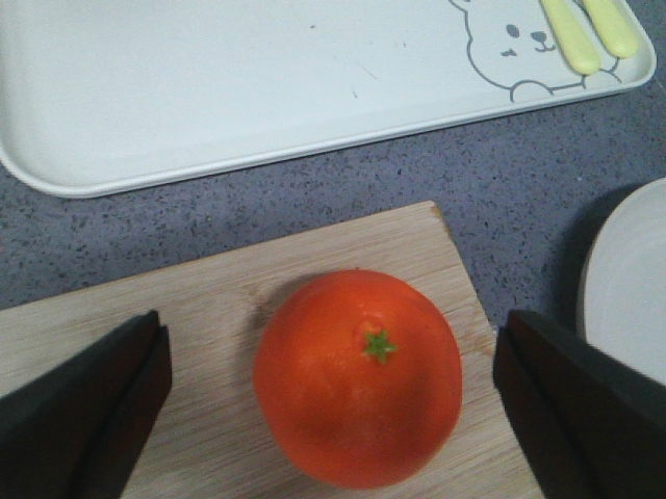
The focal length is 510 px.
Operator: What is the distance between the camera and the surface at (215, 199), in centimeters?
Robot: 23.9
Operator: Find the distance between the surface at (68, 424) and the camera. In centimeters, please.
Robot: 7.3
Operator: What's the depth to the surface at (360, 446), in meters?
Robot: 0.153
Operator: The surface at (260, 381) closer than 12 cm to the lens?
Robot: No
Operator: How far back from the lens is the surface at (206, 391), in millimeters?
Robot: 194
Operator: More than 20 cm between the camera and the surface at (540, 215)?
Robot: Yes
